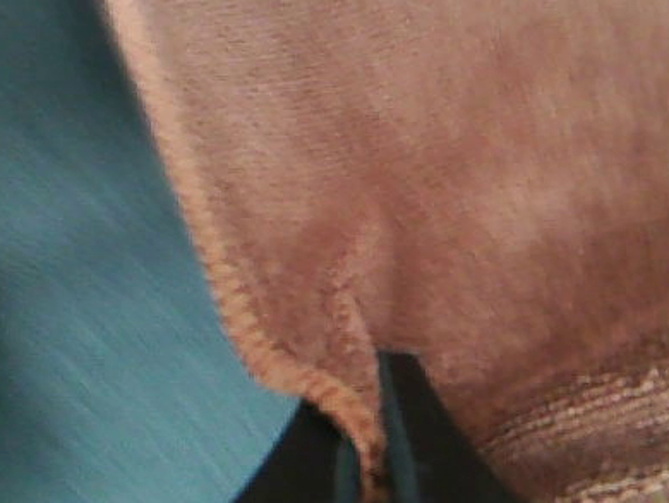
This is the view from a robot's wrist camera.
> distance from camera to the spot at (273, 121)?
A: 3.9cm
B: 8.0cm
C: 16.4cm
C
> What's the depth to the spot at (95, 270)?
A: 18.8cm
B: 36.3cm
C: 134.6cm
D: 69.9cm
A
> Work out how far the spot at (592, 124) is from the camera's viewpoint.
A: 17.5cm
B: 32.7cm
A
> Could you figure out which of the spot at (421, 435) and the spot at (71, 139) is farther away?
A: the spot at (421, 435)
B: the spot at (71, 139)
B
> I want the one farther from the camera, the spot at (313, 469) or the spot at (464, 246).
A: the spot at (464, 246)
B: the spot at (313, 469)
A
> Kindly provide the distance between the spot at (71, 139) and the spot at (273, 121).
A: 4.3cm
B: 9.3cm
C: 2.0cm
A
